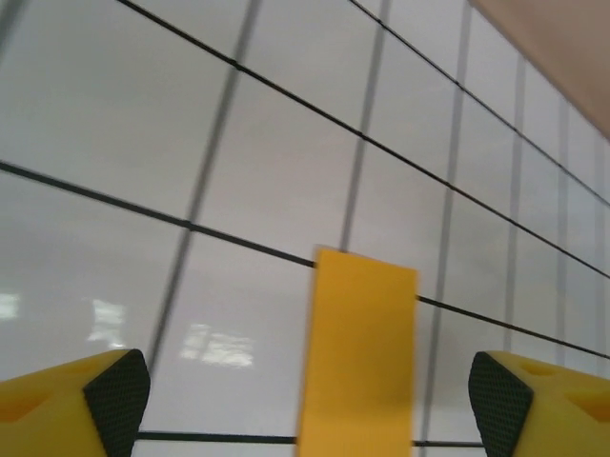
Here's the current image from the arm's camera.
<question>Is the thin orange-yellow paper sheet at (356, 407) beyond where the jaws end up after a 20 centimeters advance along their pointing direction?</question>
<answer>Nope</answer>
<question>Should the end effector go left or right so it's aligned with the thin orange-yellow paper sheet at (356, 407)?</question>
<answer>right</answer>
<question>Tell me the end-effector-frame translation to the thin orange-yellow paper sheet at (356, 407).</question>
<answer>Right by 3.2 centimeters / down by 13.4 centimeters / forward by 9.5 centimeters</answer>
